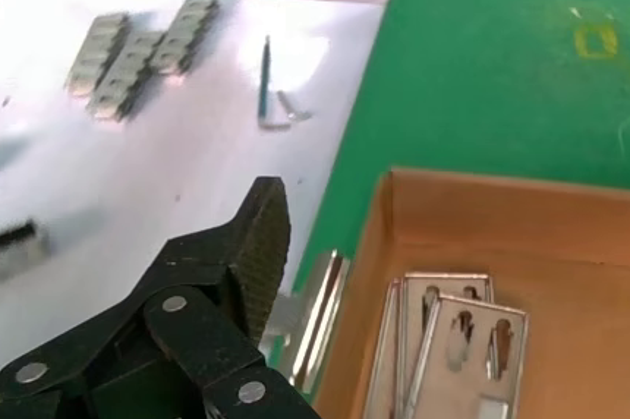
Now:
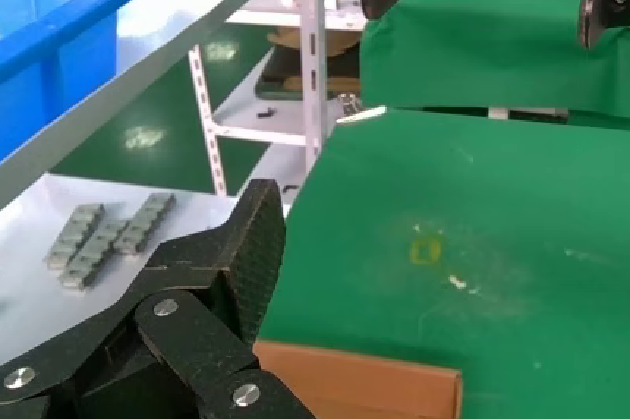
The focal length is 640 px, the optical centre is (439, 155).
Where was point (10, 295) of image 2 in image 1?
[30, 131]
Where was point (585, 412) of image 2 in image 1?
out of view
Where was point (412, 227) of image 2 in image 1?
[568, 11]
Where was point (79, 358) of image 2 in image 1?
on the gripper
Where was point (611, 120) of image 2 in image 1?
out of view
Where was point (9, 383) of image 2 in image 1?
on the gripper
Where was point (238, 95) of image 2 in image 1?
out of view
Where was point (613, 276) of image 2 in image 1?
out of view
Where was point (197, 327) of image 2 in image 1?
on the gripper
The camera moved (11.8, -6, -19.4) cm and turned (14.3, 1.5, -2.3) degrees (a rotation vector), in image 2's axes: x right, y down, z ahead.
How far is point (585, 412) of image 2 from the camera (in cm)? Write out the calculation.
Match in image 1: out of view, so can't triangulate
Estimated depth ≈ 52.0 cm
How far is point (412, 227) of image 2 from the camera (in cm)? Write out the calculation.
Match in image 1: (568, 11)
Lens distortion: small
Corrected for the turn = (568, 11) rotated by (-14.3, -1.5, 2.3) degrees = (550, 178)
Disparity in x = 550 − 412 = 138 px
Pixels from centre = 550 − 439 = 111 px
Depth = (focal length × move right − pixels from centre × move ahead) / disparity = (640 × 11.8 − 111 × (-19.4)) / 138 = (7552 − (-2153.4)) / 138 = 9705.4 / 138 = 70.3 cm
